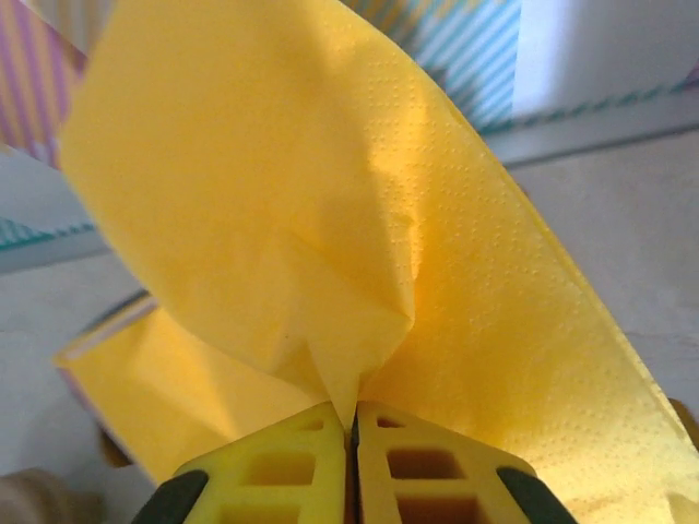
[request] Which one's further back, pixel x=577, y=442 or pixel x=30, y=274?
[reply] pixel x=30, y=274
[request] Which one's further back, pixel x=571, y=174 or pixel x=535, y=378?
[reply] pixel x=571, y=174
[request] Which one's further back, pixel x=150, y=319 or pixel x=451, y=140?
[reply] pixel x=150, y=319
